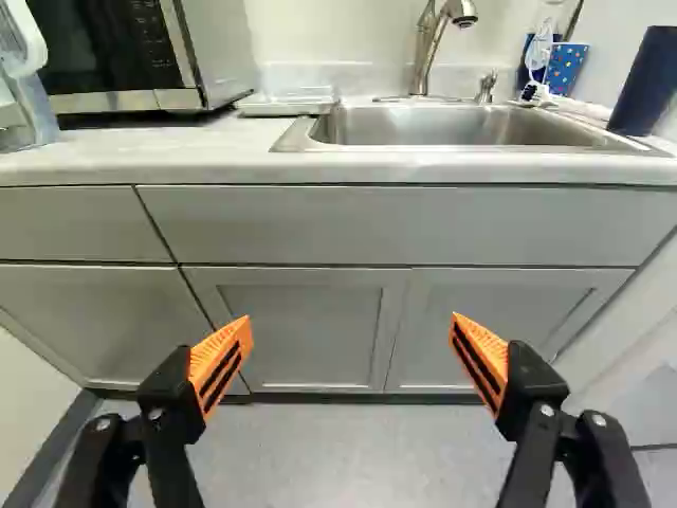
* **line length the spot at pixel (395,395) to the spot at pixel (545,337) (cm):** 54.9
* **range the spot at pixel (603,193) to the spot at pixel (244,330) (cm):** 53.7
* **camera range to the spot at pixel (248,278) (cm):** 48.9
* **the spot at pixel (545,337) range from camera (cm):** 58.5
* **range the spot at pixel (92,378) to the spot at pixel (248,278) (cm):** 71.3
